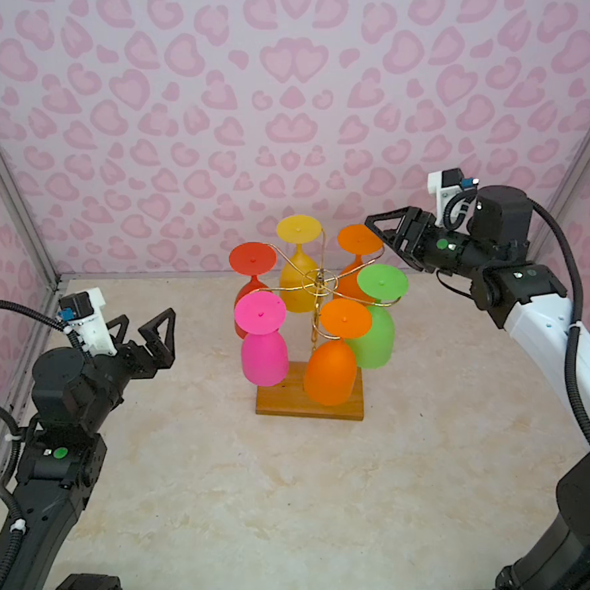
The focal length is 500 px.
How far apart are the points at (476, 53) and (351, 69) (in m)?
0.220
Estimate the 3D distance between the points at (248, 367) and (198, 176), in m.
0.453
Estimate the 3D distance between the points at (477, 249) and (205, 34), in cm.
58.7
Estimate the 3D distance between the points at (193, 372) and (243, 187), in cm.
41.5
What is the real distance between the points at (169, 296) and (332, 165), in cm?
48.7
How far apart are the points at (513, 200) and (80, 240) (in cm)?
93.9
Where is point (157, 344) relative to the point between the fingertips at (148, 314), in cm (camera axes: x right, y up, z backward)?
3.2, -4.0, 8.6
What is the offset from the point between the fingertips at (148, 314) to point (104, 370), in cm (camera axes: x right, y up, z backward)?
-3.4, -7.2, 10.1
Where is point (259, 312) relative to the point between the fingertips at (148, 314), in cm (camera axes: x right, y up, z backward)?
16.7, 0.4, 1.7
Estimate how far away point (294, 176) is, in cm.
105.7
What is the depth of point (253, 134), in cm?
99.5
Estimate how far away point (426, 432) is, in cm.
96.3
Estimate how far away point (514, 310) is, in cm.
57.9
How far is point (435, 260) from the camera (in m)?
0.699
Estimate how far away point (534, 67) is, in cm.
89.5
